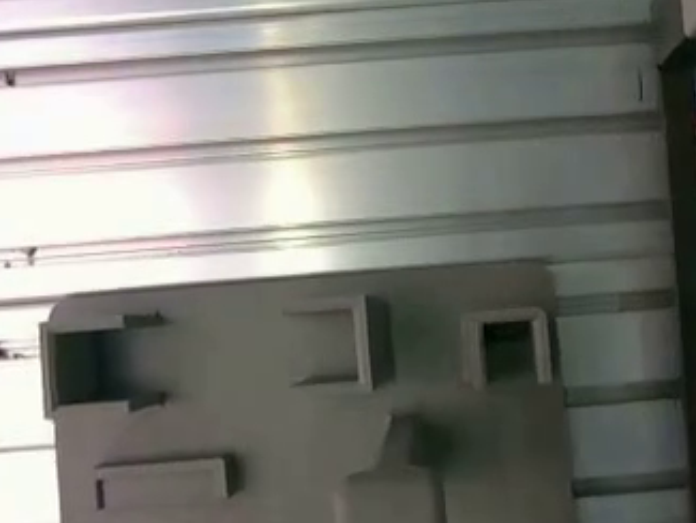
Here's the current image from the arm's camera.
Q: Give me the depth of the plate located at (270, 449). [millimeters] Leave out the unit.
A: 366
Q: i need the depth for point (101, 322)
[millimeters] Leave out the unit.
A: 341
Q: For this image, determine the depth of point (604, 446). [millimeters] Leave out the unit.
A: 358
